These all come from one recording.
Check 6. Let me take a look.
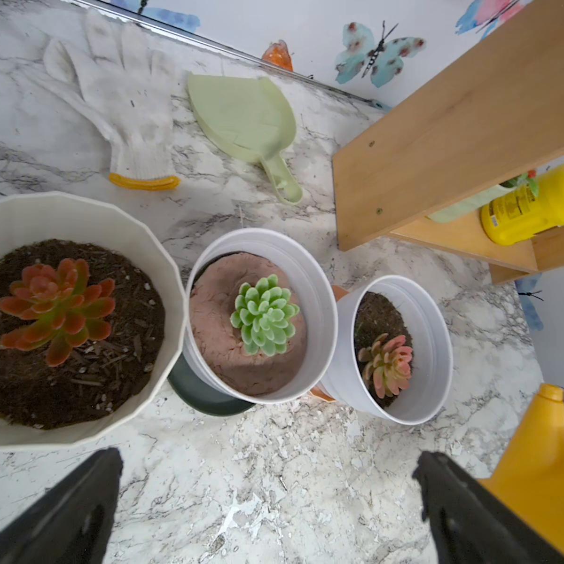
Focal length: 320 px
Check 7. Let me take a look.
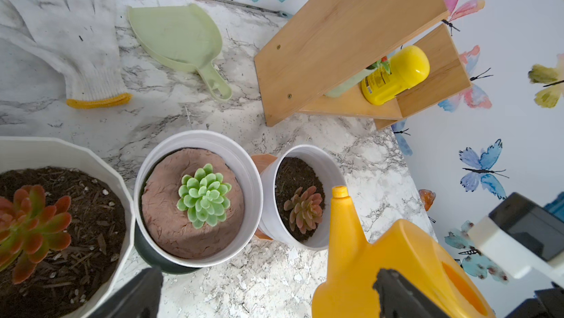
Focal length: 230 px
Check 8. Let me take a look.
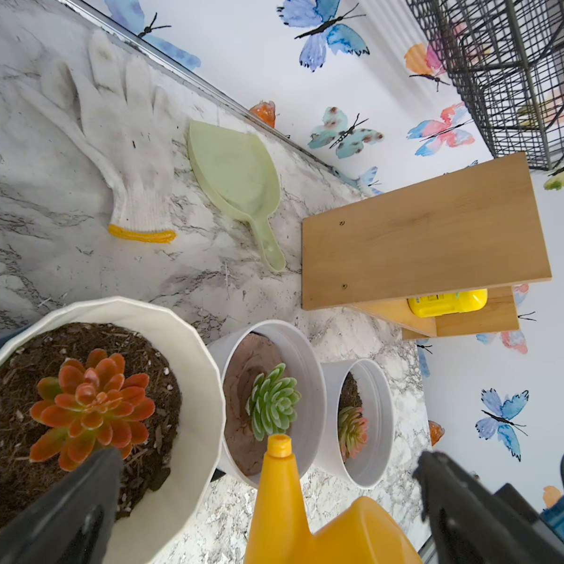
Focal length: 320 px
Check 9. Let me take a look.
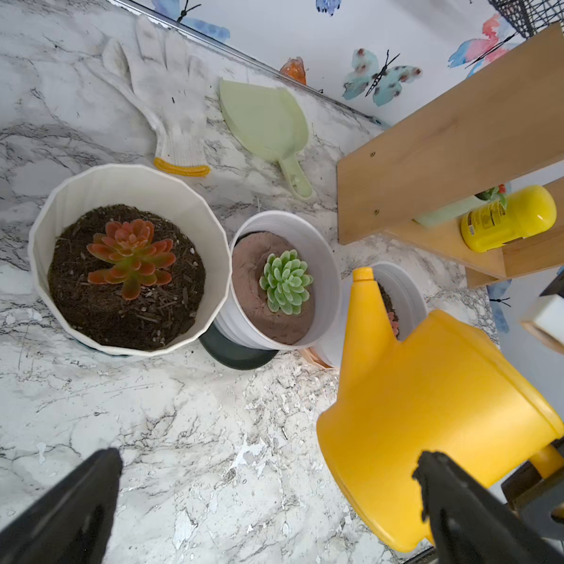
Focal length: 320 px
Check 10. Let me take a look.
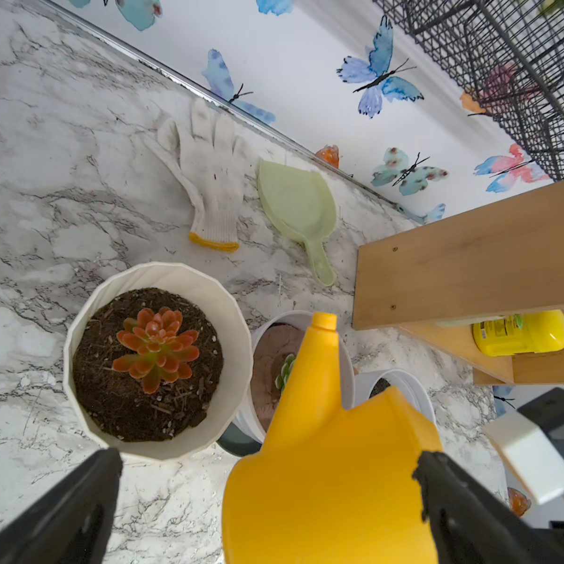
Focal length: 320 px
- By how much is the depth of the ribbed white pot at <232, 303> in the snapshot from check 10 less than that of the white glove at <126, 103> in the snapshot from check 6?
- 8.0cm
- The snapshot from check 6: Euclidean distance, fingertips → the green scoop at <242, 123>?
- roughly 42.3cm
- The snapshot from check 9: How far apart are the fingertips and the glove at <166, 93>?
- roughly 44.8cm
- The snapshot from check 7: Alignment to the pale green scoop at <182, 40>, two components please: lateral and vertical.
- left 15.2cm and up 6.6cm
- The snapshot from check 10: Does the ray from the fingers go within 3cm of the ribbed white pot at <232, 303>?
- no
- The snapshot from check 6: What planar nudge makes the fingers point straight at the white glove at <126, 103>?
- left 16.0cm and up 10.1cm
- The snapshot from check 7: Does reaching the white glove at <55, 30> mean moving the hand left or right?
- left
